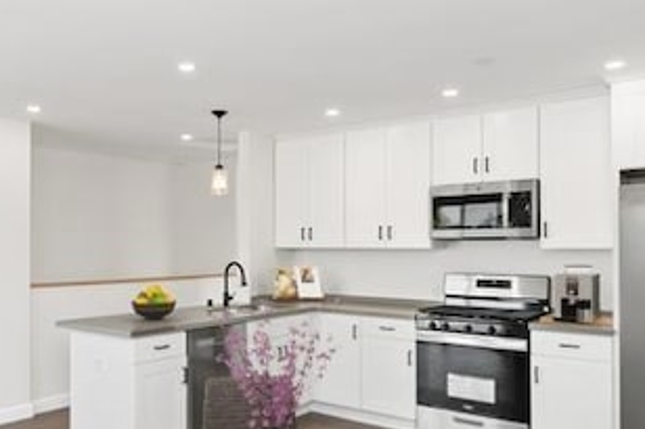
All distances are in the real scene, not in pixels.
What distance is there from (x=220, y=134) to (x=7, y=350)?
2.69 meters

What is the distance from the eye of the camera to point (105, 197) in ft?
23.4

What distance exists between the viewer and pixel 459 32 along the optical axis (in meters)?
3.27

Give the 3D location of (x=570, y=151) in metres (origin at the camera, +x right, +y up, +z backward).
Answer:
(1.66, 0.42, -4.71)

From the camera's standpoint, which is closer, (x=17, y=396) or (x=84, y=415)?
(x=84, y=415)

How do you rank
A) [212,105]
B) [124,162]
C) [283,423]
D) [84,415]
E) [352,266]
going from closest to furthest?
[283,423] < [84,415] < [212,105] < [352,266] < [124,162]

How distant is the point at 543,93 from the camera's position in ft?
15.4

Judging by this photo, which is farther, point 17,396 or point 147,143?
point 147,143

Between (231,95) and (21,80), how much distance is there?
1370 millimetres

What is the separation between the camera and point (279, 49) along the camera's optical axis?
339cm

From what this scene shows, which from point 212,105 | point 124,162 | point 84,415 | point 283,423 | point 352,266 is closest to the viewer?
point 283,423

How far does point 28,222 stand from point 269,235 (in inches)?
85.5

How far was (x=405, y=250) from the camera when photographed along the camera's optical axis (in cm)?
560

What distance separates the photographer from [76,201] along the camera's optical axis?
6777 millimetres

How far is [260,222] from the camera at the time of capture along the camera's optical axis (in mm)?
5890

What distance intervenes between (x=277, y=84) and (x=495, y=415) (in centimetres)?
266

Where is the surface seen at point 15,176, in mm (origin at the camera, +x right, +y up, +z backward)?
(-2497, 310, -4877)

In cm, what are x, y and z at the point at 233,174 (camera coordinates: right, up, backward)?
(-110, 47, -762)

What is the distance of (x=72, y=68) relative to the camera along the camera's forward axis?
355cm

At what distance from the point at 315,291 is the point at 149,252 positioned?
2863 millimetres

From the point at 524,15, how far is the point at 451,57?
66cm

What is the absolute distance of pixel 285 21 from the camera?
2984mm
